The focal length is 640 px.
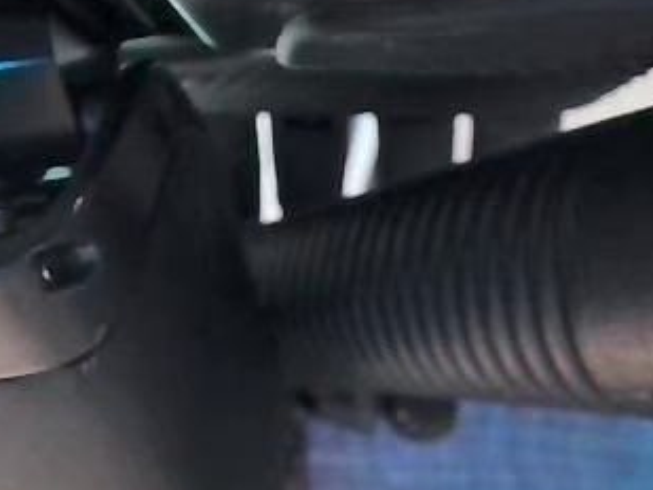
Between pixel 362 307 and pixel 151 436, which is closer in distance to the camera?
pixel 151 436

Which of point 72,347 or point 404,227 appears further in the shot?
point 404,227

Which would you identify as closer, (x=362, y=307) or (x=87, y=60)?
(x=87, y=60)

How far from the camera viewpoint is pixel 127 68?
70mm

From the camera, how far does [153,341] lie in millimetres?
66

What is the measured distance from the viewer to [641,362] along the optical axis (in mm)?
70

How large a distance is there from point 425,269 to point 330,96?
0.027m

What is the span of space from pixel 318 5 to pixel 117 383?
0.041 m

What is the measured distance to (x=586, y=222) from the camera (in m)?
0.075

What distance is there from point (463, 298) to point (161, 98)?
4.4 centimetres

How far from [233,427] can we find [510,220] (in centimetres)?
4.4

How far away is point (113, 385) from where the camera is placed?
0.063 meters

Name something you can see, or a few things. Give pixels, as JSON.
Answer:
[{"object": "ribbed grip", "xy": [584, 288]}]

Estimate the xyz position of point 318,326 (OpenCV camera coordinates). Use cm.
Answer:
(-0.1, 1.3, 9.8)

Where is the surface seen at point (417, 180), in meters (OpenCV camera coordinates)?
(0.014, -0.009, 0.098)

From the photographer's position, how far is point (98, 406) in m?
0.063

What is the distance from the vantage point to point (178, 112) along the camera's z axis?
74 mm

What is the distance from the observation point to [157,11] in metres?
0.070
